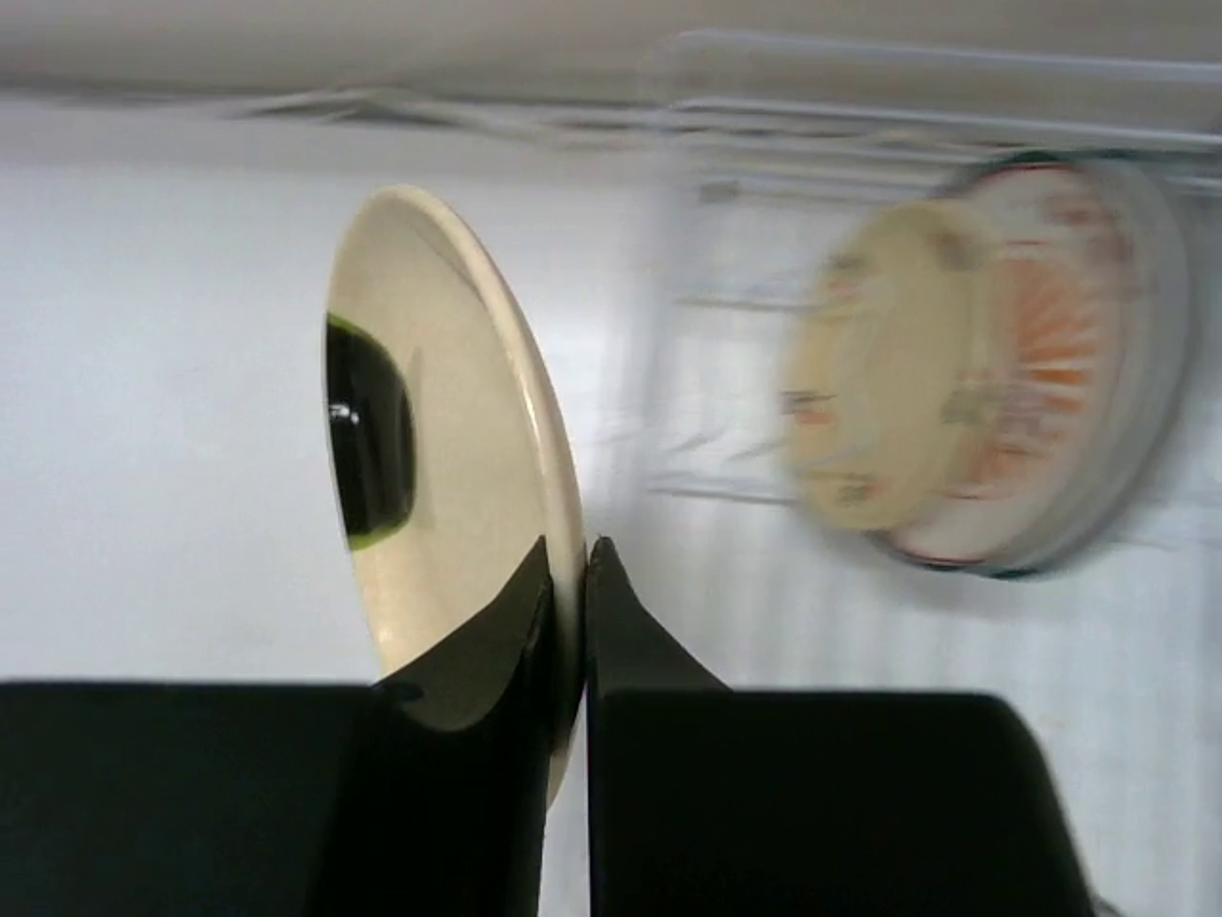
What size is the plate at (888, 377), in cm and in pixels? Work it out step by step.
Actual size ~ 14.2 cm
Edges: (892, 209), (892, 524)
Size in the image = 524 - 209 = 315 px
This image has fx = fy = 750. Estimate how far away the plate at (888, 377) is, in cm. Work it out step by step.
Depth = focal length * actual size / size in the image = 750 * 14.2 / 315 = 33.8 cm
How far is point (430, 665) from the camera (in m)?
0.083
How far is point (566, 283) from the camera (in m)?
0.443
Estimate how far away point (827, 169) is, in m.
0.436
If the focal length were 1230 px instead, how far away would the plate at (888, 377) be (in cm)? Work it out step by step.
Depth = focal length * actual size / size in the image = 1230 * 14.2 / 315 = 55.4 cm
